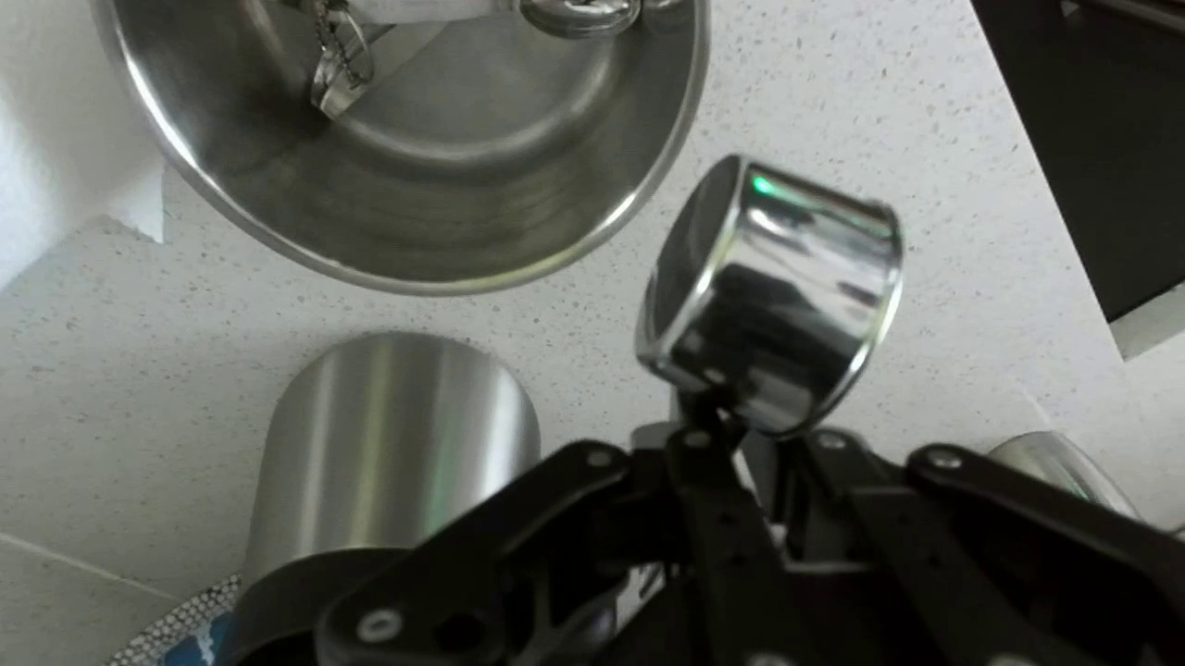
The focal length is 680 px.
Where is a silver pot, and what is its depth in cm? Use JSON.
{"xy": [495, 158], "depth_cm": 30.2}
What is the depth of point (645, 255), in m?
0.369
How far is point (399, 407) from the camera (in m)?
0.343
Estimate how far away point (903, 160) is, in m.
0.353
